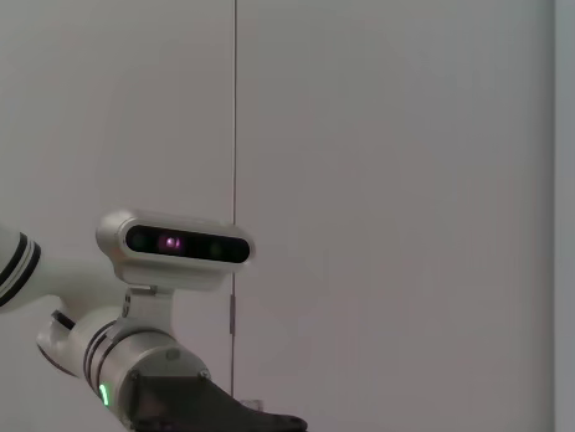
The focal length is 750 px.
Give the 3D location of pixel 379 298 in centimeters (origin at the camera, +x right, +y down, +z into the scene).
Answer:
(10.0, 9.0, 80.9)

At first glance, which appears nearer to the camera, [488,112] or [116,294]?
[116,294]

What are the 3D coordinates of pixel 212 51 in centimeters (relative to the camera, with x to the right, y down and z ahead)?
(-7.6, -16.8, 77.8)

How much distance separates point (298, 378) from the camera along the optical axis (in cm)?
79.2

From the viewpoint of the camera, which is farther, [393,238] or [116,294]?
[393,238]

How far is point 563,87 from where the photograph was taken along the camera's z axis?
2.712 feet

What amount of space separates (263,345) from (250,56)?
0.302 m

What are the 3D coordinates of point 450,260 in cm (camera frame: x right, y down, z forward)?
(17.9, 4.9, 82.4)

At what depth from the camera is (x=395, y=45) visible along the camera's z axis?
81.4 centimetres

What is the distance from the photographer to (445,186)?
0.823 metres

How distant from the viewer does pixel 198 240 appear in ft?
1.497

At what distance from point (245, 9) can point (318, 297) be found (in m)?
0.309

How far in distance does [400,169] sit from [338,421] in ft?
0.918

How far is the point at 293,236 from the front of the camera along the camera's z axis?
2.599ft

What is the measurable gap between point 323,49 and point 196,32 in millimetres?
132

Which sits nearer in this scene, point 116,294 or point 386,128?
point 116,294

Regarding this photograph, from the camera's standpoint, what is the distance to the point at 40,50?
2.451 ft

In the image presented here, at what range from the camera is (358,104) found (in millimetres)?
806

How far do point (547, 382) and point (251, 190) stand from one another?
1.307ft

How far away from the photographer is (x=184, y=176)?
77.1 centimetres

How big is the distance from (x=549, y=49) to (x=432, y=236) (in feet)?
0.820
